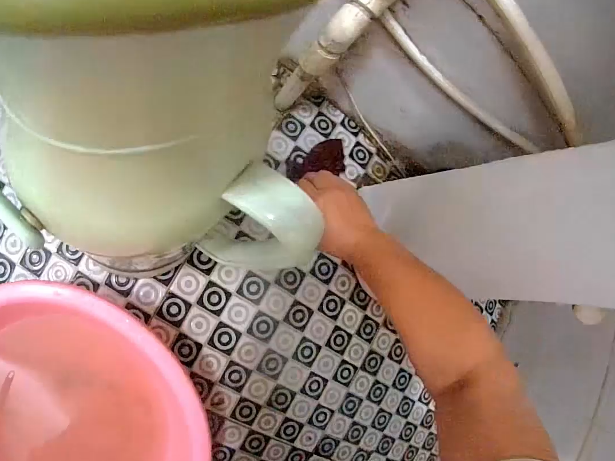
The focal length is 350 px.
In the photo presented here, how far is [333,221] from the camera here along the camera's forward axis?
1.248 ft

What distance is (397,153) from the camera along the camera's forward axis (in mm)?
569

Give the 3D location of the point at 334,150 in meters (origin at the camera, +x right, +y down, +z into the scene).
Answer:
(0.039, -0.114, 0.491)

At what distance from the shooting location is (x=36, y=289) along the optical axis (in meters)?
0.263

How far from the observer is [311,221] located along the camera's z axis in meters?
0.161

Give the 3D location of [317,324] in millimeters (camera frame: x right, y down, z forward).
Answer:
(15, 130, 477)

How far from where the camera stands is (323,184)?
16.45 inches

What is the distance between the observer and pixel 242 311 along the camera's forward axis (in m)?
0.432

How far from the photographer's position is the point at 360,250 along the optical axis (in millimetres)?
359

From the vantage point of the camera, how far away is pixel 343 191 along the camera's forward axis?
1.317 ft

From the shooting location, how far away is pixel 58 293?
0.263 meters

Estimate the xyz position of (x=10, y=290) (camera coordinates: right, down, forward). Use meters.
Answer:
(-0.306, 0.048, 0.264)
